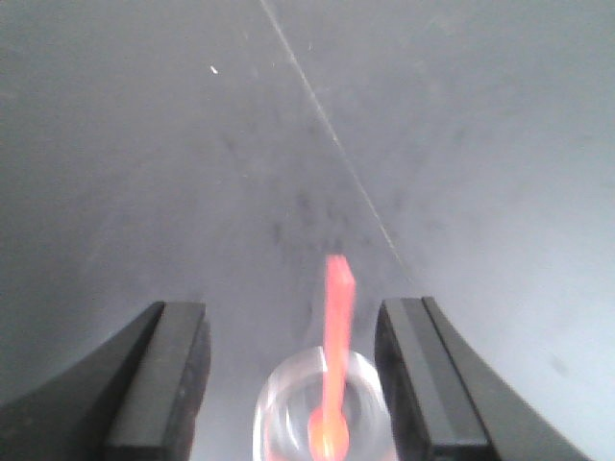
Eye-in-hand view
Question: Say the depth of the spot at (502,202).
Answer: 0.270 m.

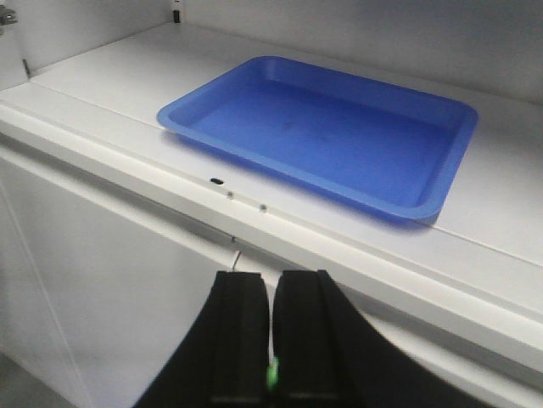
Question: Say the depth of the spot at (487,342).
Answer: 0.316 m.

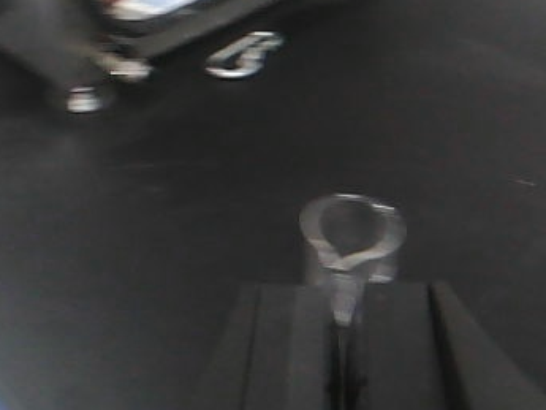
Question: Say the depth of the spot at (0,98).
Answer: 0.721 m.

